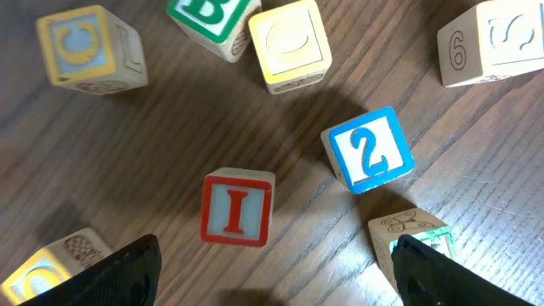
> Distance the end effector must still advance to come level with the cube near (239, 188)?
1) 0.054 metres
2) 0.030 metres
2) 0.030 metres
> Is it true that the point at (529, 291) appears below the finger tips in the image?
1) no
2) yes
2) yes
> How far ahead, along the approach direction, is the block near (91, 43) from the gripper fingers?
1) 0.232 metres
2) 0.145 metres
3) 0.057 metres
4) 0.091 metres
3) 0.057 metres
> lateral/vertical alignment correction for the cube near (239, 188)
Left: 0.014 metres, up: 0.006 metres
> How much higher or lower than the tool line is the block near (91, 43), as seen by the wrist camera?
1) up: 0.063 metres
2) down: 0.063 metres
1) up: 0.063 metres
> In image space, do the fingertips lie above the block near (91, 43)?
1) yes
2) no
2) no
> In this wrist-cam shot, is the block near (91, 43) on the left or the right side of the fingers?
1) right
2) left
2) left
